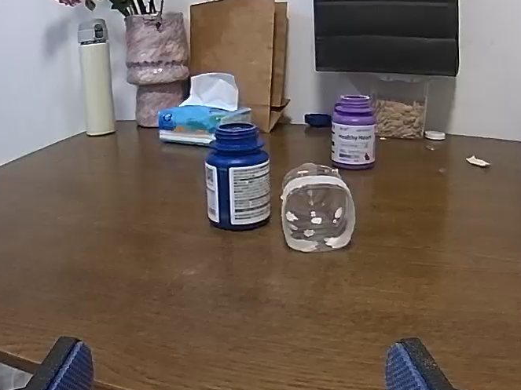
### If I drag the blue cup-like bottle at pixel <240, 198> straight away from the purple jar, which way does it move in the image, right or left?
left

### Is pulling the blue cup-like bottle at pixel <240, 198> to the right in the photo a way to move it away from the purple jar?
no

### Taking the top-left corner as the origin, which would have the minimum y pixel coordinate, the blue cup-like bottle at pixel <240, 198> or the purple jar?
the purple jar

